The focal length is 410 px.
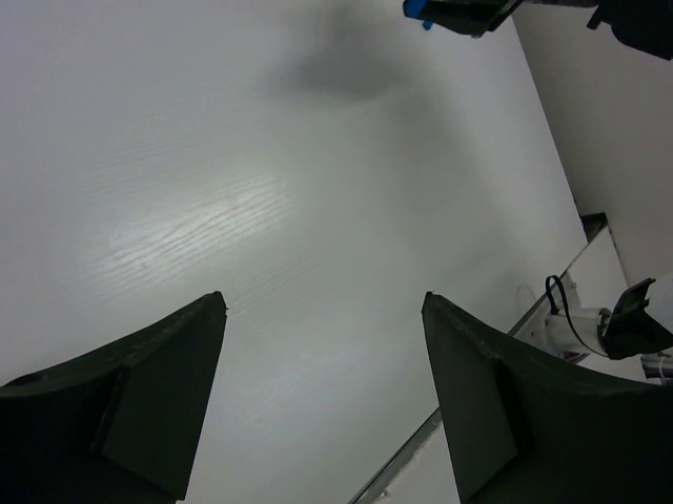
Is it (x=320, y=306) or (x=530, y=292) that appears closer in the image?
(x=320, y=306)

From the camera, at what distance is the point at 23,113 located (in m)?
0.28

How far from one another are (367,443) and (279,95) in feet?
1.18

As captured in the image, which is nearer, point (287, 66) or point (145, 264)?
point (145, 264)

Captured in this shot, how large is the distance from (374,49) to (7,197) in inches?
15.85

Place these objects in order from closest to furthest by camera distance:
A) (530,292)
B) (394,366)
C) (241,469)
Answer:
(241,469) → (394,366) → (530,292)

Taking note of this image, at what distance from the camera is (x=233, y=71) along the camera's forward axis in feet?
1.24

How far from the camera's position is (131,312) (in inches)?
11.93

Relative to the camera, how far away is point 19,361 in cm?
26.1

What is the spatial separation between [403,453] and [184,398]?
0.38 meters

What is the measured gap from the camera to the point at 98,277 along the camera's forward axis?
29.4 centimetres

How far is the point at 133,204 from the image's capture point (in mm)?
313

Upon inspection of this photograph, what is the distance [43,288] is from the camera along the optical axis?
27.4 centimetres

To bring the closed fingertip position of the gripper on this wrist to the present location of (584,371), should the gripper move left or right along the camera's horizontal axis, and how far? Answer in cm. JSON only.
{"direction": "right", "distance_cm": 5.3}

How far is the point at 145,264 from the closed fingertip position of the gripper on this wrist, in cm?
21.7

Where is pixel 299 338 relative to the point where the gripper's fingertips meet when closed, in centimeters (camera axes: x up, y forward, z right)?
(-6.1, 23.3, -3.2)

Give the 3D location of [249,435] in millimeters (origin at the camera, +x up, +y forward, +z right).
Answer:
(-153, 343, -76)

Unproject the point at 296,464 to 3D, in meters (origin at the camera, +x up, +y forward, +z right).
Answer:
(-0.189, 0.364, -0.040)

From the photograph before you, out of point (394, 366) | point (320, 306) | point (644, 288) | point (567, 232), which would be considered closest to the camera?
point (320, 306)

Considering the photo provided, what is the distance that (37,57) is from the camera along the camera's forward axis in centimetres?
28.9

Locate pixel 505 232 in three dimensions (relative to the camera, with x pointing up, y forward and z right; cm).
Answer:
(3.0, 60.6, 24.3)

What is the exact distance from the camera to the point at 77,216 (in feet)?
0.95

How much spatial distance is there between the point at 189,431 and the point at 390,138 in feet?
1.41

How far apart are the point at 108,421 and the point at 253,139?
0.34m

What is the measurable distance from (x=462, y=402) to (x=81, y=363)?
0.09 meters

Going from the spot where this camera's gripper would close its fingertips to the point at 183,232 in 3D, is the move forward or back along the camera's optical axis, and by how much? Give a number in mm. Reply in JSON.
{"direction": "forward", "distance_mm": 184}
